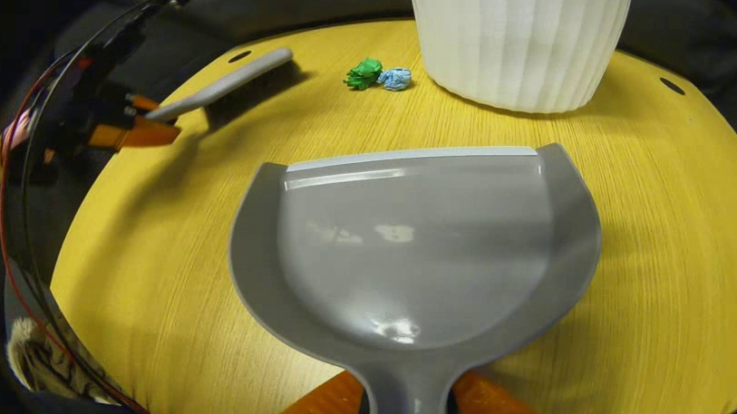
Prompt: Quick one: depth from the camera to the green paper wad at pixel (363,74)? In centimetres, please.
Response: 25.3cm

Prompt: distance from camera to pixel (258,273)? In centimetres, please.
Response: 15.0cm

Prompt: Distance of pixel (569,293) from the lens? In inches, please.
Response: 4.0in

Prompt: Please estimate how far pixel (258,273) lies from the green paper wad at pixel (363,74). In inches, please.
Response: 8.6in

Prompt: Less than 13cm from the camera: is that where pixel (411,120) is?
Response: No

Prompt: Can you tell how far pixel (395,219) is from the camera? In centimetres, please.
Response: 16.9cm

